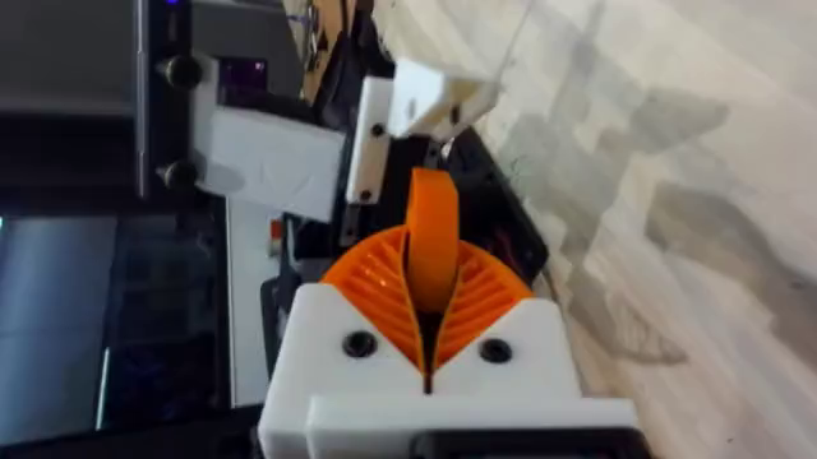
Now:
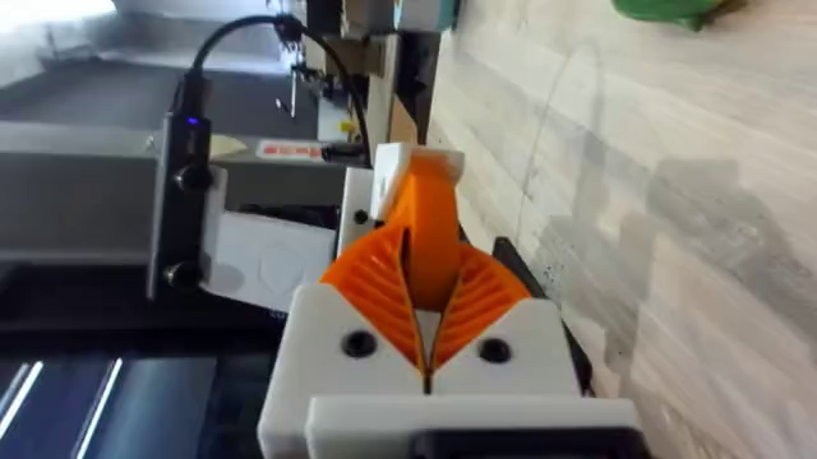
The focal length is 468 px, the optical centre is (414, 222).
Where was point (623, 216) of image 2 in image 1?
[603, 128]
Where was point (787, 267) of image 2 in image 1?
[749, 192]
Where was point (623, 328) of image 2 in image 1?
[586, 225]
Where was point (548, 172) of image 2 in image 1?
[526, 68]
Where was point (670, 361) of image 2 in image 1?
[627, 256]
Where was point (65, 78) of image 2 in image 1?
out of view
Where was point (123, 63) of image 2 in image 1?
out of view
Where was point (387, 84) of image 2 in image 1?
out of view
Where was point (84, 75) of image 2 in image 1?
out of view
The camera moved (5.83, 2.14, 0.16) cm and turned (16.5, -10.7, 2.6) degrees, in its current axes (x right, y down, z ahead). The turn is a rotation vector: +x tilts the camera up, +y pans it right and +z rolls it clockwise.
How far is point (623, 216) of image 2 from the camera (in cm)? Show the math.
In image 1: (603, 128)
Lens distortion: small
Without the rotation = (603, 128) rotated by (-16.5, 10.7, -2.6) degrees = (708, 251)
Shift in x = 708 - 623 = 85 px
Pixels from centre = 708 - 414 = 294 px
Depth = (focal length × move right - pixels from centre × move ahead) / shift = (468 × 5.83 - 294 × 0.16) / 85 = (2728.44 - 47.04) / 85 = 2681.4 / 85 = 31.5 cm
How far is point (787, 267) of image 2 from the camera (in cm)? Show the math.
In image 1: (749, 192)
Lens distortion: small
Without the rotation = (749, 192) rotated by (-16.5, 10.7, -2.6) degrees = (914, 315)
Shift in x = 914 - 787 = 127 px
Pixels from centre = 914 - 414 = 500 px
Depth = (focal length × move right - pixels from centre × move ahead) / shift = (468 × 5.83 - 500 × 0.16) / 127 = (2728.44 - 80) / 127 = 2648.44 / 127 = 20.9 cm
